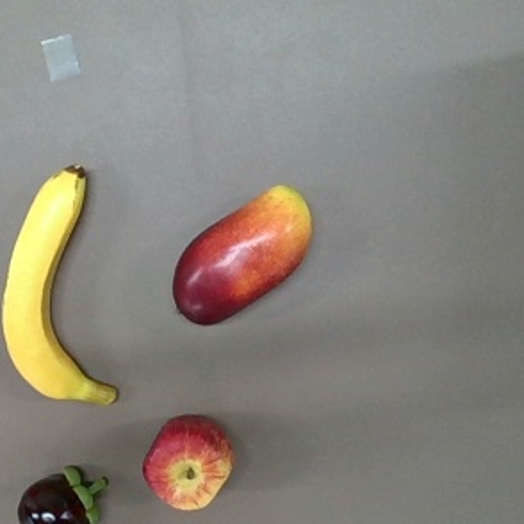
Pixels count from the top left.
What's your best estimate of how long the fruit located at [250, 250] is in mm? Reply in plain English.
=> 117 millimeters end to end.
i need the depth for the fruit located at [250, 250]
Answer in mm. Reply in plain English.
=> Depth: 494 millimeters.
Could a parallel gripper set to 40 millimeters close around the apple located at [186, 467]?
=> No.
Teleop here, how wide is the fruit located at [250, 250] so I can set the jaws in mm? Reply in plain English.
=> Roughly 61 millimeters.
